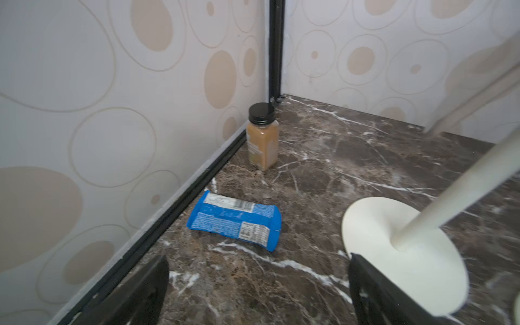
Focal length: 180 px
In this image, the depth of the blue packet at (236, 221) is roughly 26 cm.
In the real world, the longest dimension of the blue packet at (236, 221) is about 13 cm.
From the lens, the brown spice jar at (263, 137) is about 28 cm away.
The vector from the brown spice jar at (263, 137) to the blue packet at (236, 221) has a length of 12 cm.
